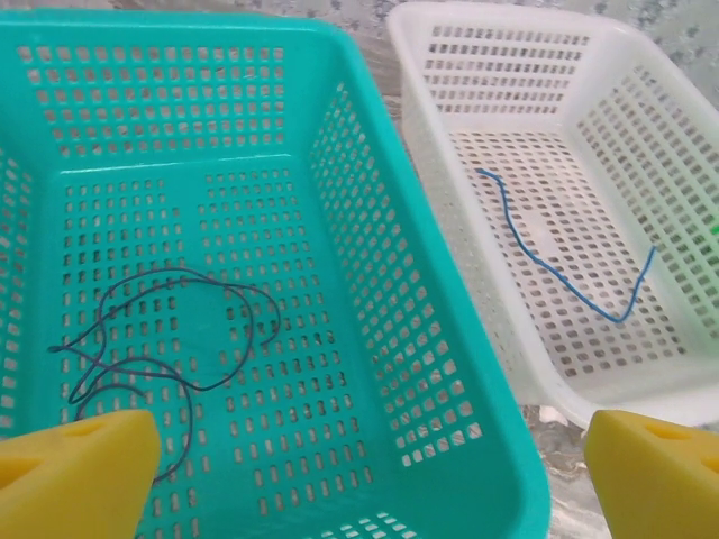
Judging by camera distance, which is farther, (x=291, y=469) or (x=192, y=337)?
(x=192, y=337)

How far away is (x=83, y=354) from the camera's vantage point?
0.26 meters

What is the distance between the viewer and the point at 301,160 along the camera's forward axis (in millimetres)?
371

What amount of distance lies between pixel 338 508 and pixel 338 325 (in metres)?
0.11

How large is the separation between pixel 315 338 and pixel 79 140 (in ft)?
0.74

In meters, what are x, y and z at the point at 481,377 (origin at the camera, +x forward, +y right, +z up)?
(0.200, 0.053, -0.049)

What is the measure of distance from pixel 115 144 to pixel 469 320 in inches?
11.41

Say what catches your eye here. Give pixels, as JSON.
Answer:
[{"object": "single thin blue cable", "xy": [558, 274]}]

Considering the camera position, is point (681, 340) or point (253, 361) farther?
point (681, 340)

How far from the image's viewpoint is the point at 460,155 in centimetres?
42.3

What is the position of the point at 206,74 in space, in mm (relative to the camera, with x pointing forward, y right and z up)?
(314, -114, 140)

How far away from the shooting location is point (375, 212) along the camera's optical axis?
27.7cm

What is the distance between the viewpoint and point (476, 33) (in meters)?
0.38

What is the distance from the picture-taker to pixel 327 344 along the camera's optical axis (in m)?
0.30

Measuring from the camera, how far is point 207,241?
0.32 metres

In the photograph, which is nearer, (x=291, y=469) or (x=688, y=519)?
(x=688, y=519)

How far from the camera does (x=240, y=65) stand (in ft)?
1.04

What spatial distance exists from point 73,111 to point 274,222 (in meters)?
0.16
